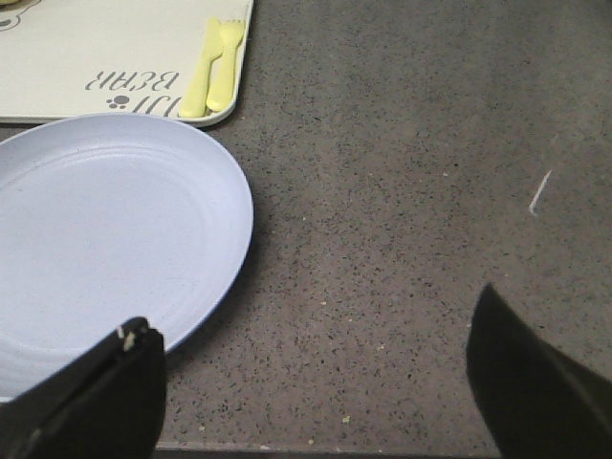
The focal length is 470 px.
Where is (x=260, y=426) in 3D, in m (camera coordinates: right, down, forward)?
(-0.023, 0.114, 0.259)

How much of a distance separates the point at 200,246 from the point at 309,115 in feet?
0.544

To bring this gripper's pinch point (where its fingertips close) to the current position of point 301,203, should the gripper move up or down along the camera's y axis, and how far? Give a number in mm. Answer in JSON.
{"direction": "up", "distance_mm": 44}

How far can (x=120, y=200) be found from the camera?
0.361 meters

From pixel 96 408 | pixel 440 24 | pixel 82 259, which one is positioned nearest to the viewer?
pixel 96 408

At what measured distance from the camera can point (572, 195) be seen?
14.28 inches

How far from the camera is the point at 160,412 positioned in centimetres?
11.3

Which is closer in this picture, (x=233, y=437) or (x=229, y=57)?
(x=233, y=437)

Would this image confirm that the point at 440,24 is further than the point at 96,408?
Yes

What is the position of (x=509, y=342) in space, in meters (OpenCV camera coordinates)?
(0.041, 0.025, 0.094)

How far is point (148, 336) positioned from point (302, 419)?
0.591 ft

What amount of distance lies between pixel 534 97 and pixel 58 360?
0.438 meters

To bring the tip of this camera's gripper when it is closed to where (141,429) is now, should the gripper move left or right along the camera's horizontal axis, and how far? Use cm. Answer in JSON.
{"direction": "left", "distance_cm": 3.8}

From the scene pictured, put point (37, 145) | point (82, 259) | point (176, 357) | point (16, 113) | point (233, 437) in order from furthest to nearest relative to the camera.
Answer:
point (16, 113), point (37, 145), point (82, 259), point (176, 357), point (233, 437)

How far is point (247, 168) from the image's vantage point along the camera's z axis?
0.383 meters

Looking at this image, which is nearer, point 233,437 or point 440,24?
point 233,437

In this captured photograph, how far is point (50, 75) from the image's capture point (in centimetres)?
45.5

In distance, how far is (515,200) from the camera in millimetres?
360

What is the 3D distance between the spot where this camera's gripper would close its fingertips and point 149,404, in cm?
4.0

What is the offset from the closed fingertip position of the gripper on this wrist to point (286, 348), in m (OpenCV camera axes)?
(-0.013, 0.047, 0.171)

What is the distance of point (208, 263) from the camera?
1.039 ft

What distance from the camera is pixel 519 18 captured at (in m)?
0.525

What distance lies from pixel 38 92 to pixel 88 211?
16.2 cm

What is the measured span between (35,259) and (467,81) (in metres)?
0.397

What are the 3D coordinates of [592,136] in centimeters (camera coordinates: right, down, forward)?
(24.6, -7.0, 40.5)

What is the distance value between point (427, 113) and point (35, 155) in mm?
326

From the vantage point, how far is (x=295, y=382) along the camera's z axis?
10.80 inches
